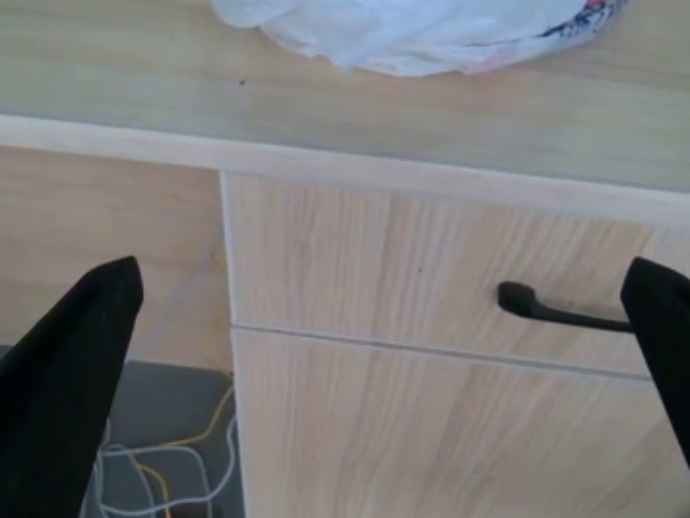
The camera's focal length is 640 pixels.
[INFO] extra camera distance the spot at [214, 101] compared to the spot at [687, 307]: 0.24m.
[INFO] distance from the spot at [576, 460] to the spot at [307, 12]: 0.41m.
[INFO] nearer item, the spot at [99, 183] vs the spot at [375, 414]: The spot at [375, 414].
[INFO] viewer distance to the spot at [123, 517]: 1.13m.
[INFO] farther from viewpoint the spot at [307, 12] vs the spot at [576, 460]: The spot at [576, 460].
[INFO] measured distance the spot at [375, 414] to the spot at [687, 307]: 0.40m.
